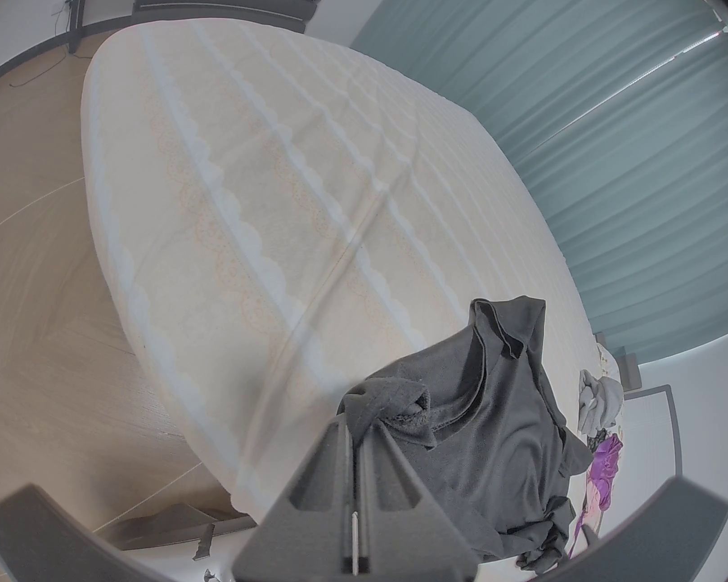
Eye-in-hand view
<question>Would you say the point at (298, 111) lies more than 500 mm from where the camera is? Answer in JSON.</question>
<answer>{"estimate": false}</answer>
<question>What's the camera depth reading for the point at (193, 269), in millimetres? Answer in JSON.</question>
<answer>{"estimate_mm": 112}</answer>
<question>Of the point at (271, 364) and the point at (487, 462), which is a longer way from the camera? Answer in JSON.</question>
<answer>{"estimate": "point at (487, 462)"}</answer>
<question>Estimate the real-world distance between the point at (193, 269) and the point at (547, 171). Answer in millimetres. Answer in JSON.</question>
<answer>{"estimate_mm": 1741}</answer>
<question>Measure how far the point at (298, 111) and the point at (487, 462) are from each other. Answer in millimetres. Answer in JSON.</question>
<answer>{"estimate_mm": 398}</answer>
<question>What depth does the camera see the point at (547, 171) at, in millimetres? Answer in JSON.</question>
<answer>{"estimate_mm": 1117}</answer>
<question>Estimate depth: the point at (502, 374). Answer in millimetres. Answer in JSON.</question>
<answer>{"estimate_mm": 233}</answer>
